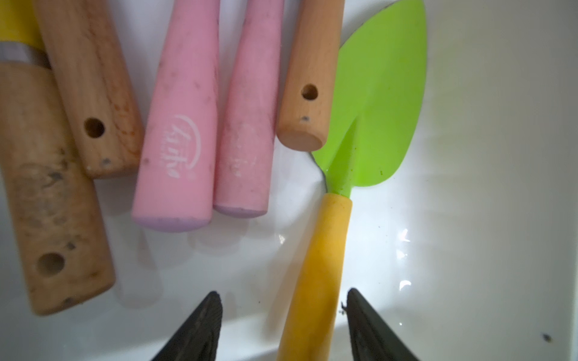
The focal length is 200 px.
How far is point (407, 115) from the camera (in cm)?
12.5
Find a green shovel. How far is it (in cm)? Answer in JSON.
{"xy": [352, 163], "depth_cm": 11.9}
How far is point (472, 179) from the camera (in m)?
0.109
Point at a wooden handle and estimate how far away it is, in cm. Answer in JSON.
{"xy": [309, 78], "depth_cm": 8.3}
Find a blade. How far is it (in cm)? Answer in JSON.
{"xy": [381, 94], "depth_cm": 12.0}
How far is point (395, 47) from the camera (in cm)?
11.4
